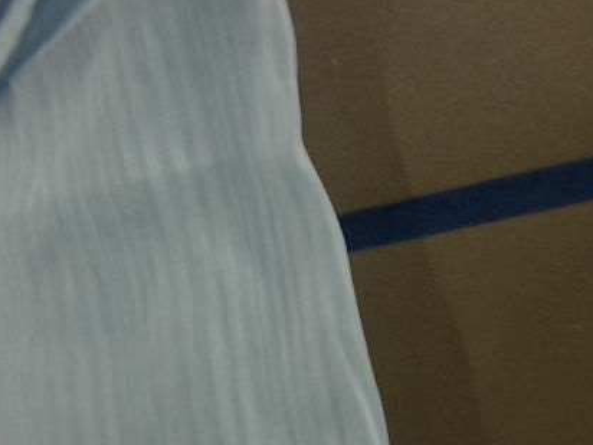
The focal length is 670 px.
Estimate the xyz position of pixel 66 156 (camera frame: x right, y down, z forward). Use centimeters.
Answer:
(-5.8, -1.7, 17.2)

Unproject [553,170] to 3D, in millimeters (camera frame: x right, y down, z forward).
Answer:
(60, -12, 156)

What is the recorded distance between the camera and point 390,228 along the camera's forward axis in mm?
162

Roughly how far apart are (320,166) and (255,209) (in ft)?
0.063

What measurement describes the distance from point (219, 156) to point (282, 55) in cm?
2.9

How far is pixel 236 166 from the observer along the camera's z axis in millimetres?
166

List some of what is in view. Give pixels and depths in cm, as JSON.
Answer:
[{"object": "shirt", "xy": [92, 336], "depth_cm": 17.1}]

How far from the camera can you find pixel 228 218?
0.166 metres

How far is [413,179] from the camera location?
0.161 metres

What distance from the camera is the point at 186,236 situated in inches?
6.59

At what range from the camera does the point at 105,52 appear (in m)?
0.171

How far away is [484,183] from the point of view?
0.158 metres

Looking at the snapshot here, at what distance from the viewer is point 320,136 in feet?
0.543

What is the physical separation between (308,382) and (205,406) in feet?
0.088
